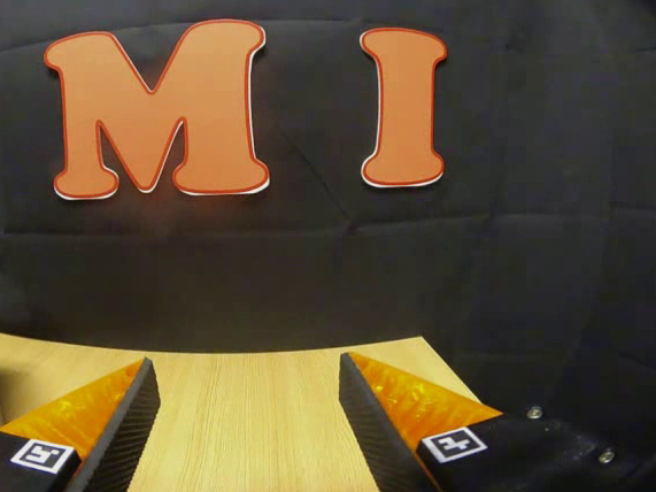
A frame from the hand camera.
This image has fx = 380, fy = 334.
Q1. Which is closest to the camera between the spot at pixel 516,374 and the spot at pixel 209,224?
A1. The spot at pixel 209,224

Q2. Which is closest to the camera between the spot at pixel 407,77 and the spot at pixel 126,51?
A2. The spot at pixel 126,51

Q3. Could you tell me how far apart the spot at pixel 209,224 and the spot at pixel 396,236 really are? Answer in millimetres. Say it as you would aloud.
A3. Three hundred twenty-four millimetres

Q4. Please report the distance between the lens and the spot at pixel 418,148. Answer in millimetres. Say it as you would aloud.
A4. Five hundred ninety-two millimetres

